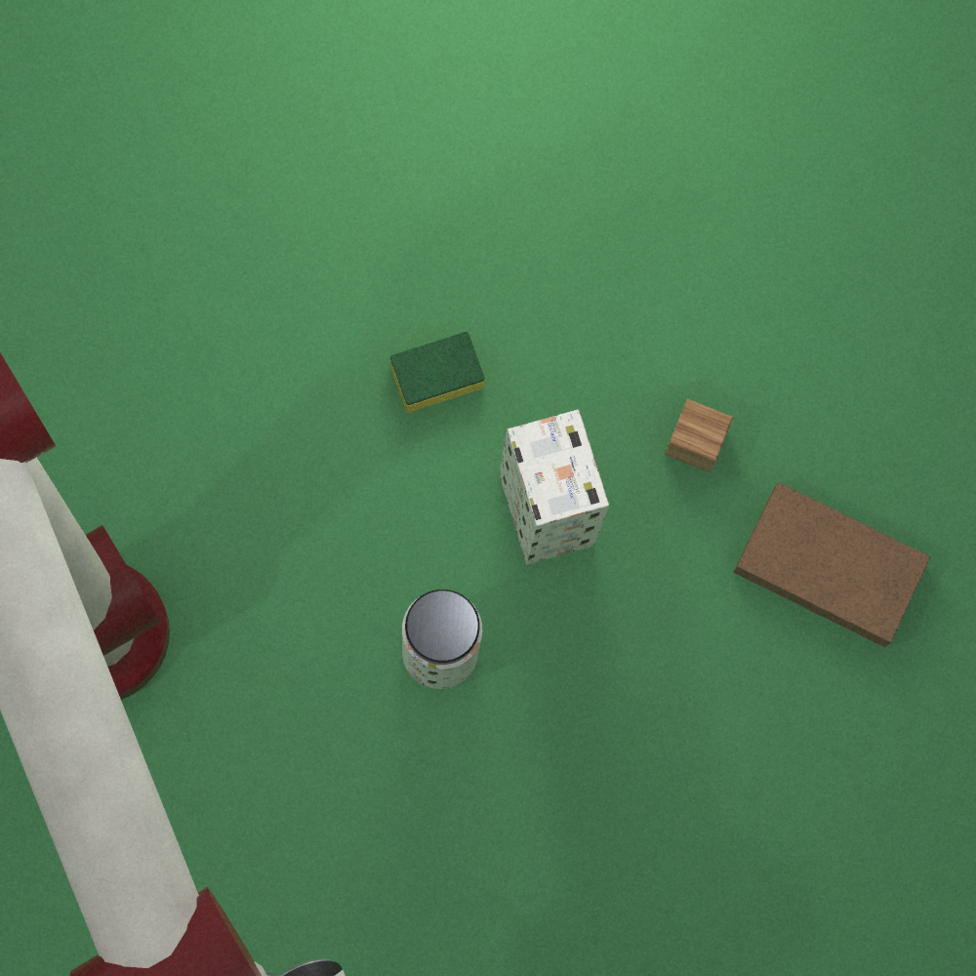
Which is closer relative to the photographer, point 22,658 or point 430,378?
point 22,658

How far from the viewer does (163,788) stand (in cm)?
219.5

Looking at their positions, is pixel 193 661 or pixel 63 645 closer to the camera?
pixel 63 645

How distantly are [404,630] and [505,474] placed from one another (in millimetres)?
216

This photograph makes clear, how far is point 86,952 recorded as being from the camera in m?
2.154

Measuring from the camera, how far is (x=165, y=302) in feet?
7.600

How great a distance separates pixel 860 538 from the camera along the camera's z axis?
7.386 ft

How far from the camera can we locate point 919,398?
232.1 cm

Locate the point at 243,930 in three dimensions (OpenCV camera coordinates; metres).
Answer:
(-0.240, 0.434, 2.164)

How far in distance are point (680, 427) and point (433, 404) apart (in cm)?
25.8

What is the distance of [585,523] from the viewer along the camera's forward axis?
7.040ft

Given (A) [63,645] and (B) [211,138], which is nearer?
(A) [63,645]

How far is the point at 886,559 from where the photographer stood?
2.247 meters

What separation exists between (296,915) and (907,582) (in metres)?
0.698

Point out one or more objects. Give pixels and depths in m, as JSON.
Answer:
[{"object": "cube", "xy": [699, 435], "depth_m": 2.250}]

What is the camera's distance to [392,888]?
7.149 ft

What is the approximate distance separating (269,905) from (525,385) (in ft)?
1.946

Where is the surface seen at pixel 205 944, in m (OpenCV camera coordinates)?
(-0.206, 0.333, 1.610)
